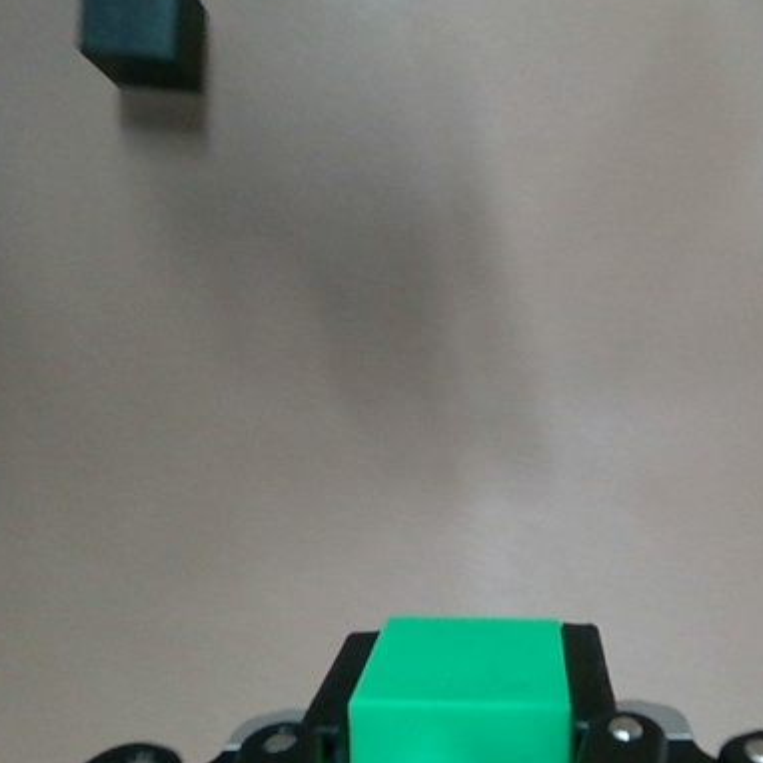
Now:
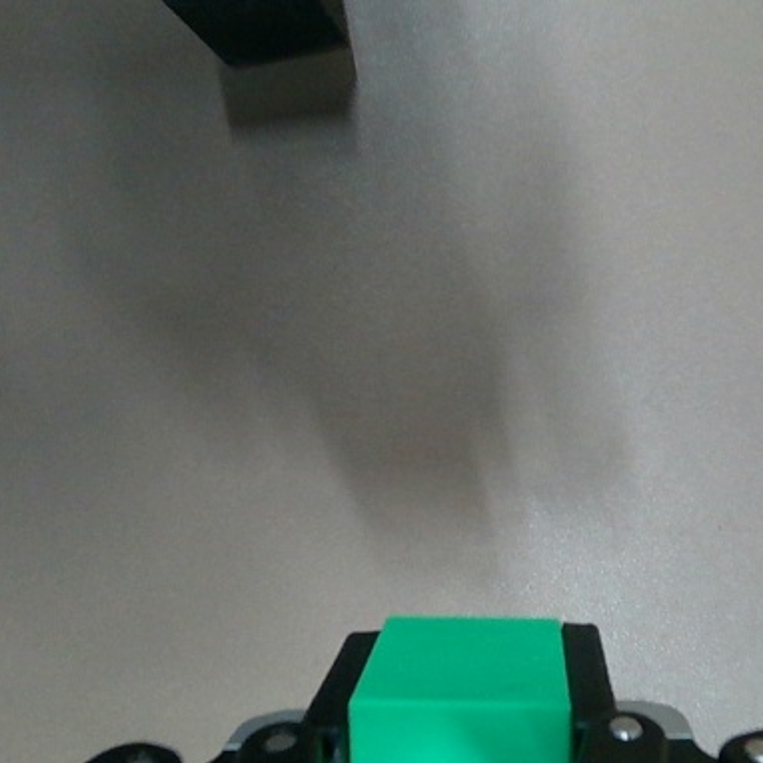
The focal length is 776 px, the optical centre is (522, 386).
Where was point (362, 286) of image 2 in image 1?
[212, 216]
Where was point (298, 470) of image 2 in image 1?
[157, 343]
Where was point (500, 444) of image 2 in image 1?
[305, 333]
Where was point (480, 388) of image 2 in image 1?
[293, 292]
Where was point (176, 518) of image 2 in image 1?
[63, 374]
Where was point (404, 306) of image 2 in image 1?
[241, 231]
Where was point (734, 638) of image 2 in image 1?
[469, 482]
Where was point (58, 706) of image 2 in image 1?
out of view
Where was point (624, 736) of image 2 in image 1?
on the gripper
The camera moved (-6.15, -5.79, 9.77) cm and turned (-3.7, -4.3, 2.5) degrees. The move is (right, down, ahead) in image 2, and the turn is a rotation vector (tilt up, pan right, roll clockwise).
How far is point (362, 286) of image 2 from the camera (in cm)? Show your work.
In image 1: (212, 216)
Lens distortion: small
Without the rotation = (212, 216) rotated by (3.7, 4.3, -2.5) degrees = (265, 180)
Disparity in y = 180 - 286 = -106 px
Pixels from centre = 180 - 386 = -206 px
Depth = (focal length * move down - pixels from centre * move ahead) / disparity = (776 * (-5.79) - (-206) * 9.77) / (-106) = (-4493.04 - (-2012.62)) / (-106) = -2480.42 / (-106) = 23.4 cm
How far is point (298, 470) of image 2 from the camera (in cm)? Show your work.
In image 1: (157, 343)
Lens distortion: small
Without the rotation = (157, 343) rotated by (3.7, 4.3, -2.5) degrees = (222, 309)
Disparity in y = 309 - 470 = -161 px
Pixels from centre = 309 - 386 = -77 px
Depth = (focal length * move down - pixels from centre * move ahead) / disparity = (776 * (-5.79) - (-77) * 9.77) / (-161) = (-4493.04 - (-752.29)) / (-161) = -3740.75 / (-161) = 23.2 cm
